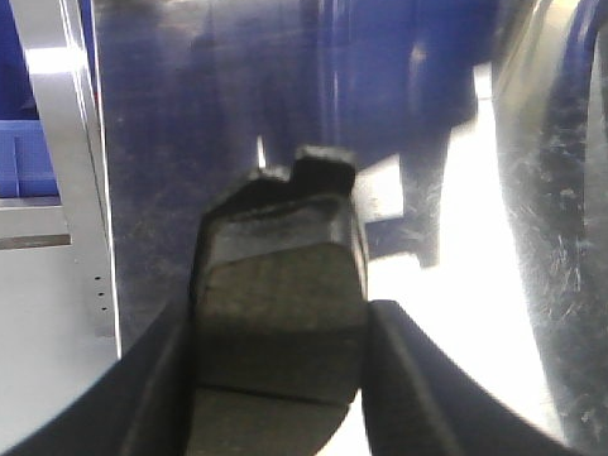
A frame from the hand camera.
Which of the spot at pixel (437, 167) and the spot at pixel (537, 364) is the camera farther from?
the spot at pixel (437, 167)
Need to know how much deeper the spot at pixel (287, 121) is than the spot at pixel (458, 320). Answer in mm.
84 millimeters
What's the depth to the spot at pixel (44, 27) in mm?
512 millimeters
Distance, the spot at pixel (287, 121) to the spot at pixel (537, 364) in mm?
241 millimeters
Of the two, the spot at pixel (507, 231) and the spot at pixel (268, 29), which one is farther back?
the spot at pixel (268, 29)
